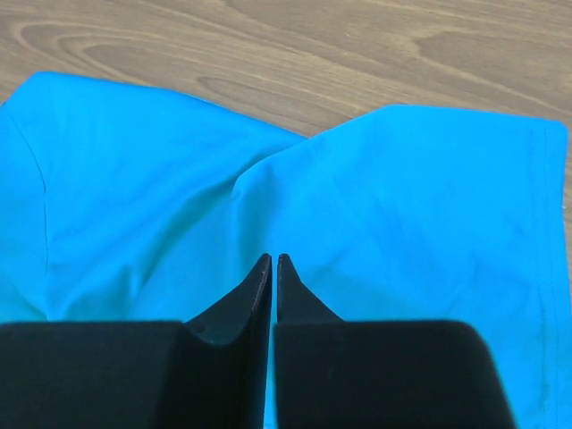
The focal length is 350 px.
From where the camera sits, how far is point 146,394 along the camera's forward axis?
0.03 metres

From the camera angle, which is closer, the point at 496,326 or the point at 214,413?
the point at 214,413

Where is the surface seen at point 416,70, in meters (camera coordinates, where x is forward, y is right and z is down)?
(0.241, 0.088, -0.101)

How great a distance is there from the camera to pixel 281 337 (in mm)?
33

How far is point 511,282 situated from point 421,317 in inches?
2.40

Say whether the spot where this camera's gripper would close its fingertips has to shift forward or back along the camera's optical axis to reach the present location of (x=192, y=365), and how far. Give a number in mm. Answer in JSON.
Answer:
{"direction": "back", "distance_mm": 109}

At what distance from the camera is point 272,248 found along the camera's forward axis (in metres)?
0.23

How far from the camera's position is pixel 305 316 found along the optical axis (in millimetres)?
83

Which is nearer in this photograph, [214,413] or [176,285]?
[214,413]

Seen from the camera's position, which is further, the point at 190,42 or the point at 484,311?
the point at 190,42

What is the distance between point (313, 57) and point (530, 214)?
18.0cm

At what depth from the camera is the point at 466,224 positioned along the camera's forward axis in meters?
0.23

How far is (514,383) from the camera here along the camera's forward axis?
0.21m

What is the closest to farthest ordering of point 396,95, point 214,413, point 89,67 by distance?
point 214,413
point 396,95
point 89,67

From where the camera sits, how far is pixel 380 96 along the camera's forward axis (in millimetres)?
243

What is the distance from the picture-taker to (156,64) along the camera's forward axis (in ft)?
0.86

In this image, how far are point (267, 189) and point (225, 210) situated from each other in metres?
0.03

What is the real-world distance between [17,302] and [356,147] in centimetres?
26.9

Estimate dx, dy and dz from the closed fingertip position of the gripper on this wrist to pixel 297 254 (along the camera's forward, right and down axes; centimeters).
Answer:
(7.7, 1.2, 0.5)

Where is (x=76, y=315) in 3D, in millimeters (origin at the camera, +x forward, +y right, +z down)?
(238, -146, 68)

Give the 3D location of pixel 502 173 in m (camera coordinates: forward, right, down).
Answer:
(0.227, 0.140, -0.028)

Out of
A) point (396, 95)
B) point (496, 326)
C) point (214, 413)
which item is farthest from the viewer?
point (396, 95)

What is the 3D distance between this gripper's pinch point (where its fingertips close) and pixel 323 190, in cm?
9.1

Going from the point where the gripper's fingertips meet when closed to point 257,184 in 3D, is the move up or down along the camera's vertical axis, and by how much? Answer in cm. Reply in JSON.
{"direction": "up", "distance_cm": 4.0}

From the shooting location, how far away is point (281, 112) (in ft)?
0.82

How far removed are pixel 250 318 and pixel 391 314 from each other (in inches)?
6.46

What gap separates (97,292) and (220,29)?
0.21 m
